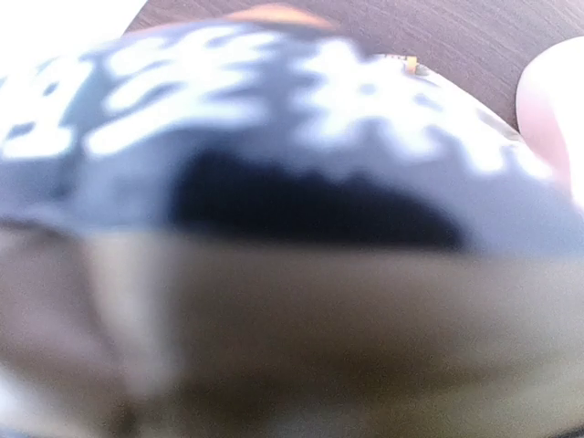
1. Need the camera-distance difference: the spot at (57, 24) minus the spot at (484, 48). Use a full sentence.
Along the viewing axis, the spot at (57, 24) lies beyond the spot at (484, 48) by 10.3 cm.
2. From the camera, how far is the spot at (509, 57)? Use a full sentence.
The range from the camera to the spot at (509, 57) is 21.0 cm.
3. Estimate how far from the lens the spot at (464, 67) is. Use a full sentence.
The distance between the lens and the spot at (464, 67) is 22.5 cm.
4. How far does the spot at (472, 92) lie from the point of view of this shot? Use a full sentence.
The spot at (472, 92) sits 22.4 cm from the camera.
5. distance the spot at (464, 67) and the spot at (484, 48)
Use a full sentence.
The distance from the spot at (464, 67) to the spot at (484, 48) is 3.2 cm.
